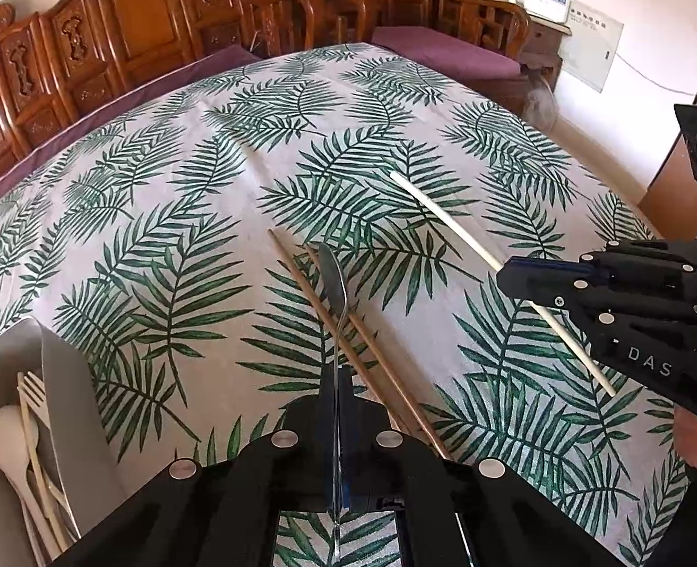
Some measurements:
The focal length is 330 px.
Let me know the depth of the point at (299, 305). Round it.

around 20 centimetres

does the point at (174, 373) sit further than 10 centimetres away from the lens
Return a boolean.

true

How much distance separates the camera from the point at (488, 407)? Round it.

around 17 centimetres

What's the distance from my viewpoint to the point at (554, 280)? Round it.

around 14 centimetres

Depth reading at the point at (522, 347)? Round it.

around 19 centimetres

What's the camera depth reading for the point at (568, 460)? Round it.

around 14 centimetres

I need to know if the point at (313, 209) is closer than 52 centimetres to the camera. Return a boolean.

true

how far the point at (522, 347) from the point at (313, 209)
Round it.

around 18 centimetres

